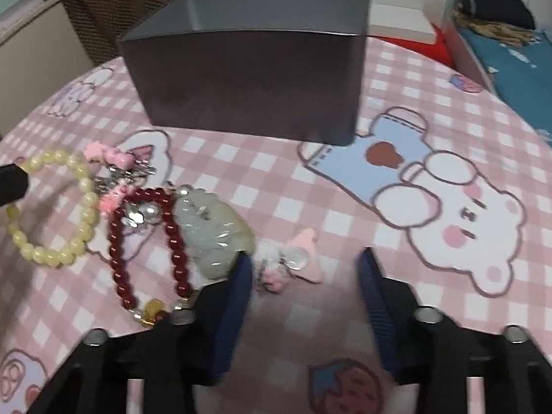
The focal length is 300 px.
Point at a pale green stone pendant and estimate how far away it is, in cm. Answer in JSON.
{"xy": [213, 237], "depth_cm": 12.9}
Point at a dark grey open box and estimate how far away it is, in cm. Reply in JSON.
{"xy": [255, 63], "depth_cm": 13.8}
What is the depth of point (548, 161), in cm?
16.4
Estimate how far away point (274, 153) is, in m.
0.171
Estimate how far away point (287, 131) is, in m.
0.171
